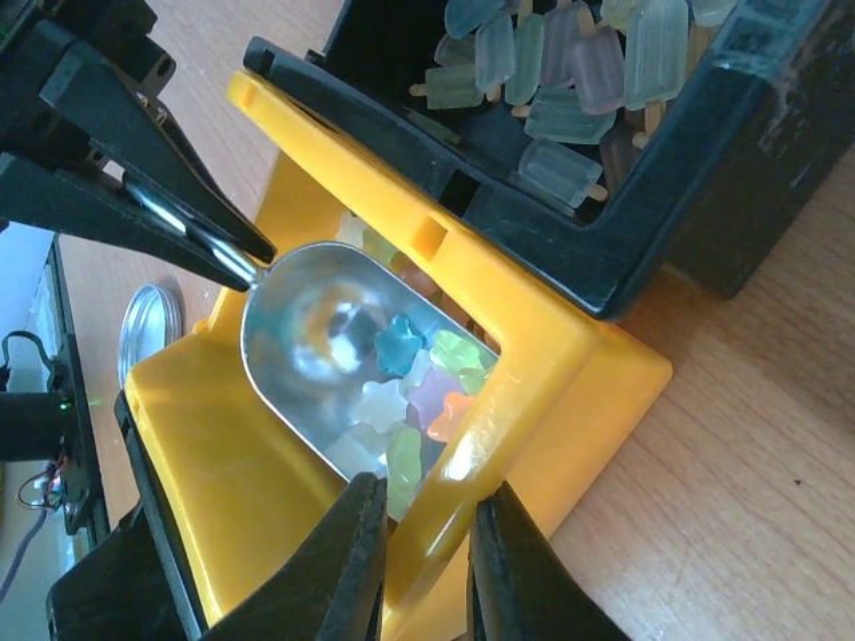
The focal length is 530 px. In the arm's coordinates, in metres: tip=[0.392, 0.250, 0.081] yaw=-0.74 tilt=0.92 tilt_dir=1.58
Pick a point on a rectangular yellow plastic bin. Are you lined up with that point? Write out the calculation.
Rectangular yellow plastic bin: pixel (230, 440)
Where the gripper would land if it went straight down: (434, 504)
Offset right in the image ≈ -0.108 m
Offset up in the image ≈ 0.006 m
Image right, in the arm's axes = (cos(yaw), sin(yaw)) = (cos(-0.74), sin(-0.74)) = (0.738, -0.674)
Image up, in the arm's axes = (-sin(yaw), cos(yaw)) = (0.674, 0.738)
Move = offset right × image right + offset up × image up = -0.108 × (0.738, -0.674) + 0.006 × (0.674, 0.738) = (-0.076, 0.077) m
Target = tip + move = (0.392, 0.250) + (-0.076, 0.077) = (0.316, 0.327) m
Length of the move = √((-0.076)² + 0.077²) = 0.108 m
Lined up (within 0.02 m)? 0.108 ≥ 0.02, so no
